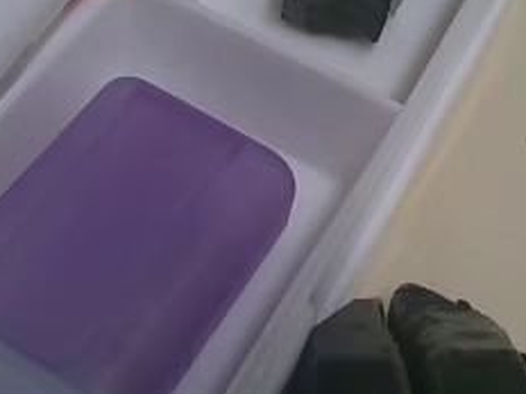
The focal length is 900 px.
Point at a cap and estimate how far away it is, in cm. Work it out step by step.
Position in the image: (114, 257)
Edge pixels: (26, 175), (225, 312)
Apparent size = sqrt((225 - 26)^2 + (312 - 175)^2) = 242 px
Physical size: about 2.5 cm
Distance from the camera = focal length * physical size / apparent size = 900 * 2.5 / 242 = 9.3 cm
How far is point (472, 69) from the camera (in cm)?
12.9
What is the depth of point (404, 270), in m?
0.113
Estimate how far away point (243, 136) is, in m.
0.100
